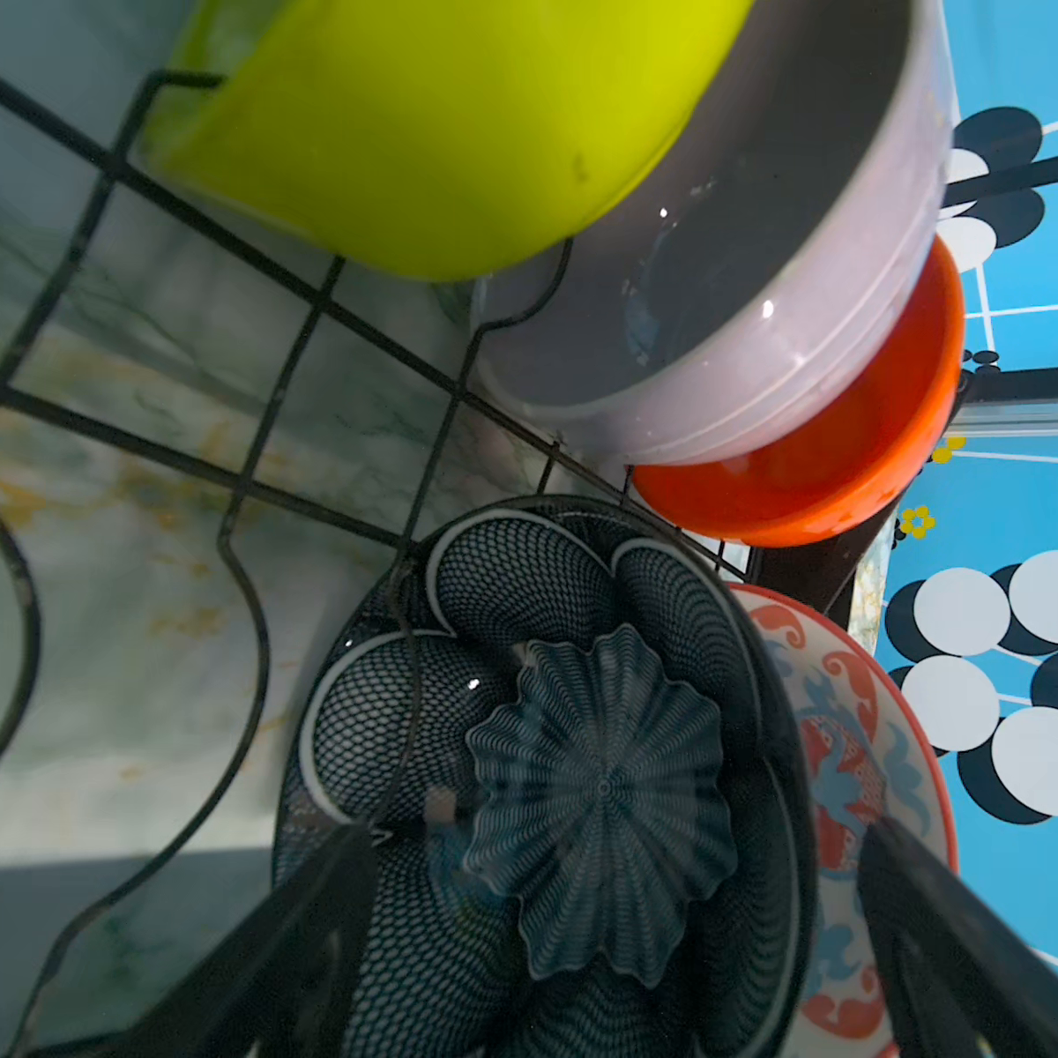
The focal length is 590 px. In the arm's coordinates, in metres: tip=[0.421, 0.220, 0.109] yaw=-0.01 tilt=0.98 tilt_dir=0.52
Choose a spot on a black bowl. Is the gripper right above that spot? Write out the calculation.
Black bowl: pixel (546, 778)
Where the gripper would land: (355, 735)
Offset right in the picture ≈ 0.030 m
Offset up in the picture ≈ -0.011 m
Picture right, in the arm's axes = (cos(yaw), sin(yaw)) = (cos(-0.01), sin(-0.01)) = (1.000, -0.010)
Picture up, in the arm's axes = (-sin(yaw), cos(yaw)) = (0.010, 1.000)
Move = offset right × picture right + offset up × picture up = 0.030 × (1.000, -0.010) + (-0.011) × (0.010, 1.000) = (0.030, -0.011) m
Target = tip + move = (0.421, 0.220) + (0.030, -0.011) = (0.451, 0.209) m
Distance to move = √(0.030² + (-0.011)²) = 0.032 m
Lined up (within 0.02 m)? 0.032 ≥ 0.02, so no
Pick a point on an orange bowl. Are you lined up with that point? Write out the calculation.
Orange bowl: pixel (849, 458)
Where the gripper would land: (355, 735)
Offset right in the picture ≈ 0.094 m
Offset up in the picture ≈ 0.064 m
Picture right, in the arm's axes = (cos(yaw), sin(yaw)) = (cos(-0.01), sin(-0.01)) = (1.000, -0.010)
Picture up, in the arm's axes = (-sin(yaw), cos(yaw)) = (0.010, 1.000)
Move = offset right × picture right + offset up × picture up = 0.094 × (1.000, -0.010) + 0.064 × (0.010, 1.000) = (0.095, 0.063) m
Target = tip + move = (0.421, 0.220) + (0.095, 0.063) = (0.516, 0.283) m
Distance to move = √(0.095² + 0.063²) = 0.114 m
Lined up (within 0.02 m)? 0.114 ≥ 0.02, so no
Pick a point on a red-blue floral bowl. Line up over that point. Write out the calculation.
Red-blue floral bowl: pixel (859, 762)
Where the gripper would land: (355, 735)
Offset right in the picture ≈ 0.103 m
Offset up in the picture ≈ -0.017 m
Picture right, in the arm's axes = (cos(yaw), sin(yaw)) = (cos(-0.01), sin(-0.01)) = (1.000, -0.010)
Picture up, in the arm's axes = (-sin(yaw), cos(yaw)) = (0.010, 1.000)
Move = offset right × picture right + offset up × picture up = 0.103 × (1.000, -0.010) + (-0.017) × (0.010, 1.000) = (0.103, -0.018) m
Target = tip + move = (0.421, 0.220) + (0.103, -0.018) = (0.524, 0.202) m
Distance to move = √(0.103² + (-0.018)²) = 0.105 m
Lined up before the move (within 0.02 m)? 0.105 ≥ 0.02, so no
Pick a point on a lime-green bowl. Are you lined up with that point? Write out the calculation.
Lime-green bowl: pixel (455, 138)
Where the gripper would land: (355, 735)
Offset right in the picture ≈ -0.027 m, ignoring height (the point only appears right of the landing spot because of the viewpoint)
Offset up in the picture ≈ 0.096 m
Picture right, in the arm's axes = (cos(yaw), sin(yaw)) = (cos(-0.01), sin(-0.01)) = (1.000, -0.010)
Picture up, in the arm's axes = (-sin(yaw), cos(yaw)) = (0.010, 1.000)
Move = offset right × picture right + offset up × picture up = -0.027 × (1.000, -0.010) + 0.096 × (0.010, 1.000) = (-0.026, 0.096) m
Target = tip + move = (0.421, 0.220) + (-0.026, 0.096) = (0.395, 0.316) m
Distance to move = √((-0.026)² + 0.096²) = 0.099 m
Lined up (within 0.02 m)? 0.099 ≥ 0.02, so no
